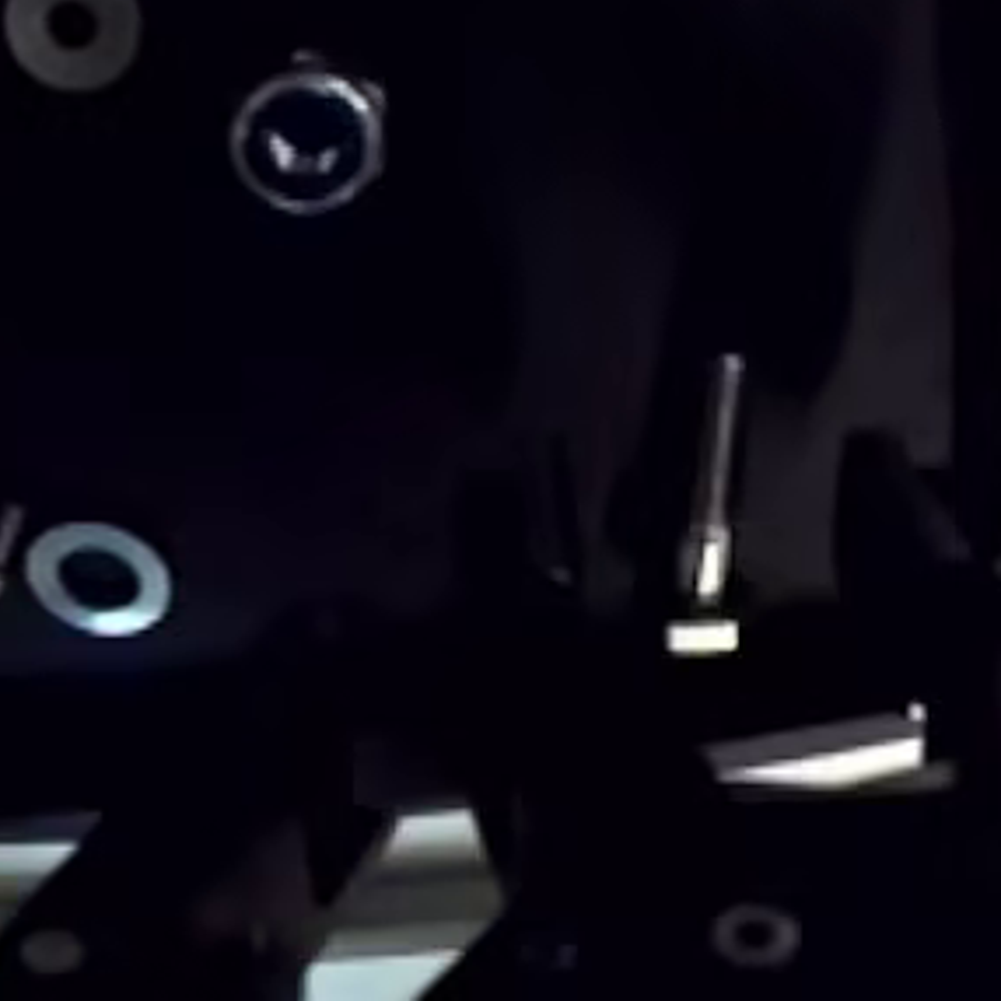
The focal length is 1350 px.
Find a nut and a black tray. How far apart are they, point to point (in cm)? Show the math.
Nut: at (306, 138), depth ≈ 15.9 cm
Black tray: at (502, 75), depth ≈ 16.0 cm
Gap in the image plane ≈ 2.5 cm
Depth gap = 16.0 - 15.9 = 0.1 cm
Straight-line distance = sqrt(gap in the image plane^2 + depth gap^2) = sqrt(2.5^2 + 0.1^2) = 2.5 cm
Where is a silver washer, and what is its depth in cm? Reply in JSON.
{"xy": [99, 575], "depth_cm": 20.1}
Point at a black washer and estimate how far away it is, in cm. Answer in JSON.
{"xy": [68, 26], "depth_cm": 15.7}
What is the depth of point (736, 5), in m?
0.15
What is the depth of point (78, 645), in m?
0.21
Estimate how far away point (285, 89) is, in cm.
15.2
